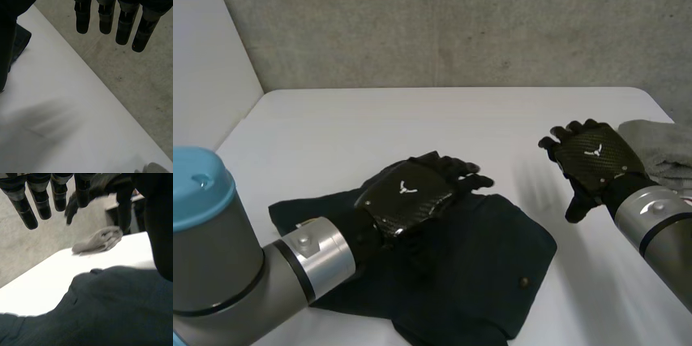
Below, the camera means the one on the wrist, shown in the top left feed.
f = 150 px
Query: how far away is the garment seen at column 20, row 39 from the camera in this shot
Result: approximately 34.5cm
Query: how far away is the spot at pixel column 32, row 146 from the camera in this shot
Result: approximately 22.8cm
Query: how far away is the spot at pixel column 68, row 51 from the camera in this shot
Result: approximately 67.7cm
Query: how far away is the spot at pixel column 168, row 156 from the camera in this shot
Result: approximately 64.3cm
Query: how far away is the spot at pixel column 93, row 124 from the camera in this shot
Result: approximately 39.7cm
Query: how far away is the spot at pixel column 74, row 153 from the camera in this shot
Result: approximately 27.8cm
